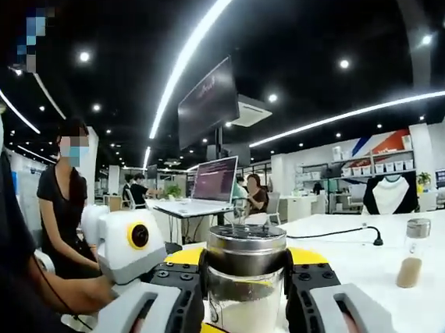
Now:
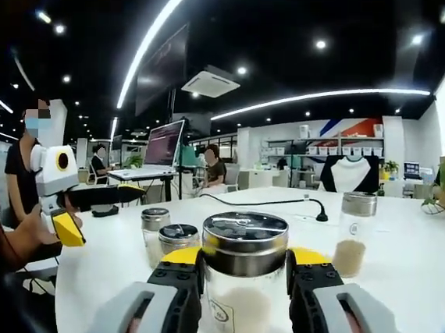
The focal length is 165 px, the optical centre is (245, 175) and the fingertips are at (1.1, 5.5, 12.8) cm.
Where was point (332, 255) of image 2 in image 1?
[396, 272]
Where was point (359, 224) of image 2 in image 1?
[417, 245]
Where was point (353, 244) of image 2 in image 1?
[414, 260]
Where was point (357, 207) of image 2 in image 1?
[418, 231]
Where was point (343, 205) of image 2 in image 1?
[407, 232]
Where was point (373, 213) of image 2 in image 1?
[428, 234]
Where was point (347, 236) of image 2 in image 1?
[407, 255]
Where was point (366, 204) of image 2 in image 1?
[424, 228]
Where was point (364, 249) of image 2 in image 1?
[421, 264]
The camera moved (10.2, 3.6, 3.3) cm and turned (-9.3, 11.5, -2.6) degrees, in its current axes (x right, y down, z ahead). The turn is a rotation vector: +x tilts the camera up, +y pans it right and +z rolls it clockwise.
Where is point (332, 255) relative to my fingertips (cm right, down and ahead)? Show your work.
In image 1: (396, 272)
Lens distortion: too large to triangulate
Estimated depth ≈ 24.6 cm
Right of the camera ≈ 15.9 cm
Down from the camera ≈ 14.6 cm
From the fingertips = (right, down, depth) - fingertips = (15.9, 14.6, 24.6) - (1.1, 5.5, 12.8) = (14.8, 9.1, 11.8) cm
Between the fingers? no
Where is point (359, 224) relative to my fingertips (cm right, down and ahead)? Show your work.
In image 1: (417, 245)
Lens distortion: too large to triangulate
Estimated depth ≈ 17.3 cm
Right of the camera ≈ 15.0 cm
Down from the camera ≈ 6.5 cm
From the fingertips = (right, down, depth) - fingertips = (15.0, 6.5, 17.3) - (1.1, 5.5, 12.8) = (13.9, 1.0, 4.5) cm
Between the fingers? no
